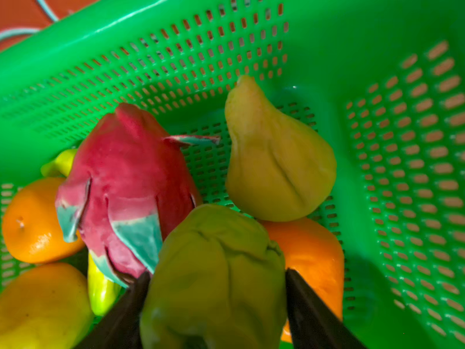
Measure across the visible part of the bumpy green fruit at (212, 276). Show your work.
True span ≈ 5.2 cm
Edge pixels: (153, 276), (284, 276)
Span in the image = 284 − 153 = 131 px
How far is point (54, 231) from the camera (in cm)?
17.1
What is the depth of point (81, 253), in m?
0.198
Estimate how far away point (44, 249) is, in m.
0.171
